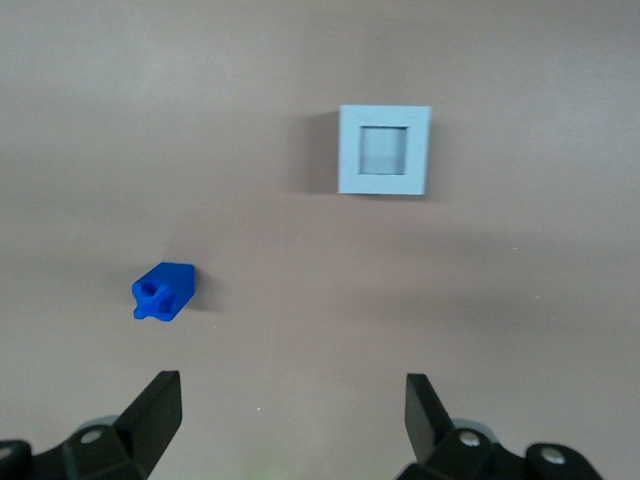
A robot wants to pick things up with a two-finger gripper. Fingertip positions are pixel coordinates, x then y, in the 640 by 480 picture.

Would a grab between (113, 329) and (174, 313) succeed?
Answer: No

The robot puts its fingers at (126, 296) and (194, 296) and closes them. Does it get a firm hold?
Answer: Yes

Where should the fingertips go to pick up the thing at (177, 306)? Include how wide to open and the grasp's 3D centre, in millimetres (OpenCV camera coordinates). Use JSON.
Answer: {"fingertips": [[143, 270], [180, 317]], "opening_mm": 72, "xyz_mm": [-197, 65, 464]}

